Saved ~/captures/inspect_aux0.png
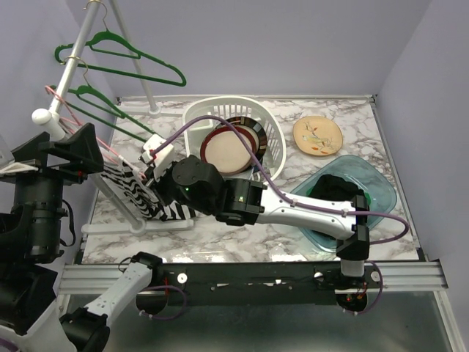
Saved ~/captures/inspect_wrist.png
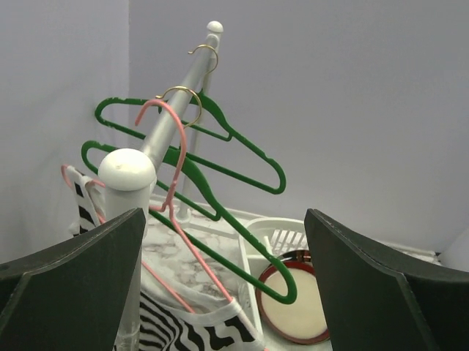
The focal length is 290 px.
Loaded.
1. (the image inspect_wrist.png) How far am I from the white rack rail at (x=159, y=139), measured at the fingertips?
0.108m
